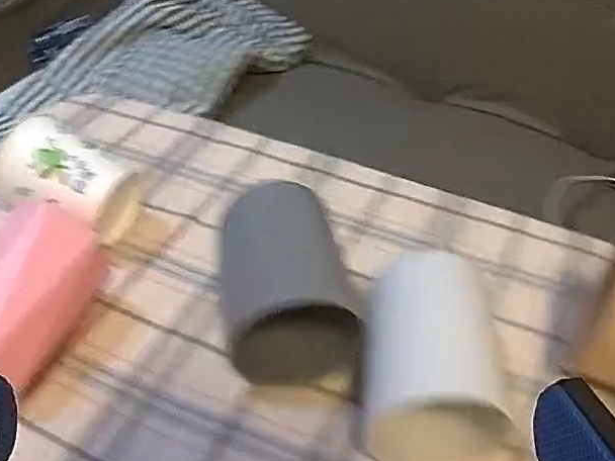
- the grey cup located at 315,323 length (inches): 4
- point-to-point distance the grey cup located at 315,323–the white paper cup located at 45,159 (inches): 7
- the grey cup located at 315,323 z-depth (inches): 13
